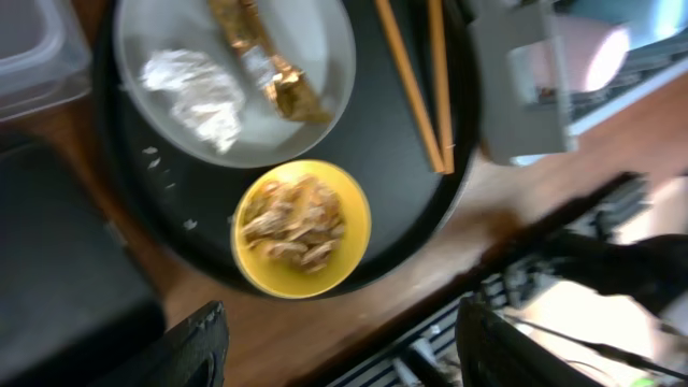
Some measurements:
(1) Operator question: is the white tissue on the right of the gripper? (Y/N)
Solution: N
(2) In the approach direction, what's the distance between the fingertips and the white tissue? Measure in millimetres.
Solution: about 198mm
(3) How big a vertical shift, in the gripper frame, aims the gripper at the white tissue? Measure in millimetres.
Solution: up: 30mm
